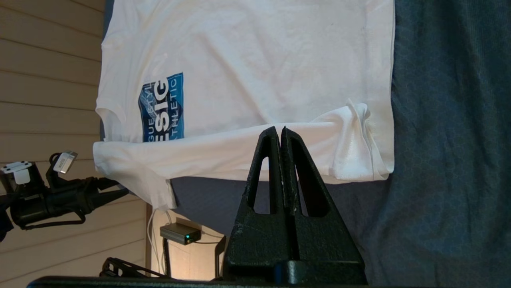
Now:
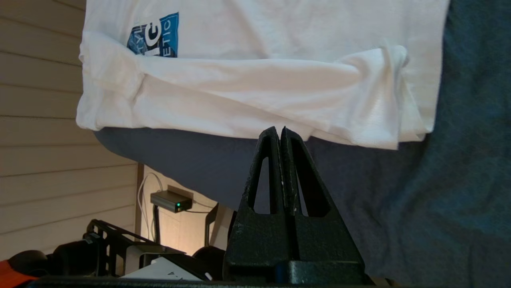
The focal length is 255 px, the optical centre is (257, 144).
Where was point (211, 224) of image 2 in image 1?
[221, 254]
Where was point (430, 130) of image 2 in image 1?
[391, 171]
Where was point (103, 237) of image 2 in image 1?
[119, 275]
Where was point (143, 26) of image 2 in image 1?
[153, 83]
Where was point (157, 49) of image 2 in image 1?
[165, 103]
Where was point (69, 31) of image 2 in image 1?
[81, 79]
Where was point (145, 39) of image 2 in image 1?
[154, 94]
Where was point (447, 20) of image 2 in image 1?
[392, 86]
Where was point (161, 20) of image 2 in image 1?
[168, 79]
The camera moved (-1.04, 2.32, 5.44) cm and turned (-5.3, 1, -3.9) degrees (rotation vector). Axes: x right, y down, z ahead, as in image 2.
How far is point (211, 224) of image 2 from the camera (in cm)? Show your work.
In image 1: (221, 254)
Lens distortion: small
Without the rotation = (221, 254) rotated by (5.3, -1, 3.9) degrees = (211, 225)
Parallax in y = 225 − 224 = 1 px, too small to triangulate
Depth ≈ 91.8 cm
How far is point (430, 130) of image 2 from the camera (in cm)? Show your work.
In image 1: (391, 171)
Lens distortion: small
Without the rotation = (391, 171) rotated by (5.3, -1, 3.9) degrees = (383, 156)
Parallax in x = 383 − 430 = -47 px
Pixels from centre = 383 − 257 = 126 px
Depth = (focal length × move right − pixels from centre × move ahead) / parallax = (255 × (-1.04) − 126 × 5.44) / (-47) = (-265.2 − 685.44) / (-47) = -950.64 / (-47) = 20.2 cm
